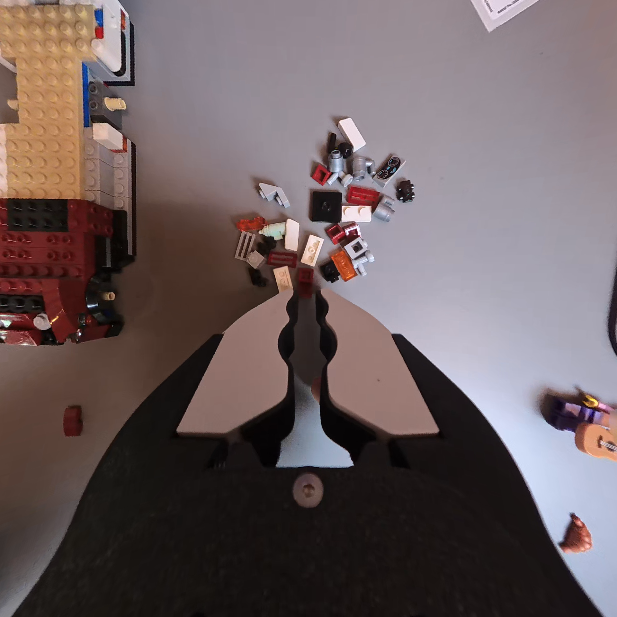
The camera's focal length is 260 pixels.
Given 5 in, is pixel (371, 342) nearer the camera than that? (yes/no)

yes

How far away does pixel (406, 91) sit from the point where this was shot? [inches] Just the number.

5.5

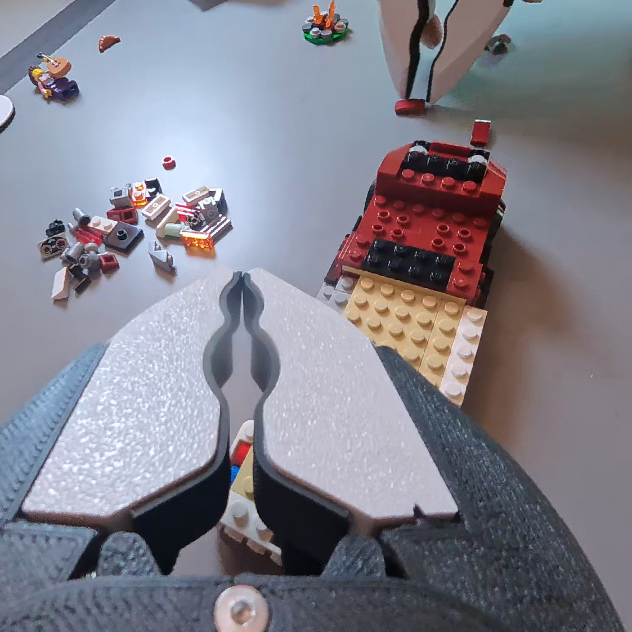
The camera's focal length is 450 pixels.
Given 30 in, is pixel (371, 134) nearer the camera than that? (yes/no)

yes

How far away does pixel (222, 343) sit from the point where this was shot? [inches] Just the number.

3.8

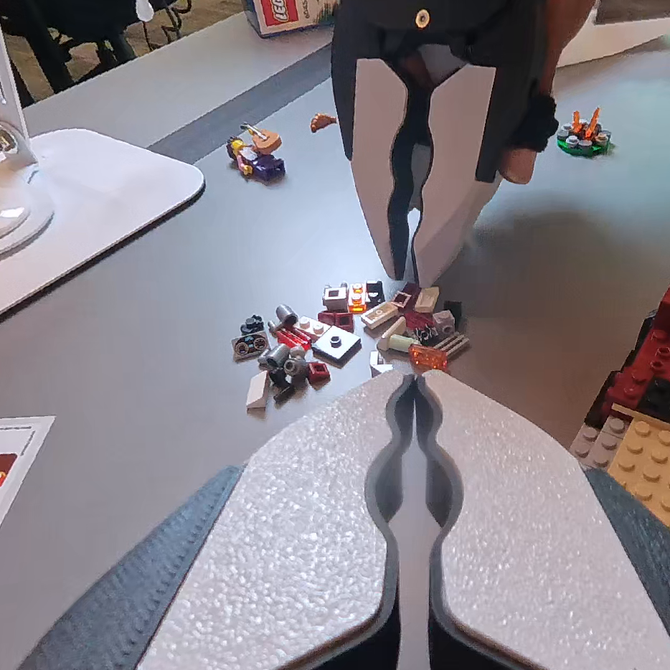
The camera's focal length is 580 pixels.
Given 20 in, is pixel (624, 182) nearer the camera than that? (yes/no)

yes

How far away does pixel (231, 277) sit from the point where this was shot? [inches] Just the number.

12.4

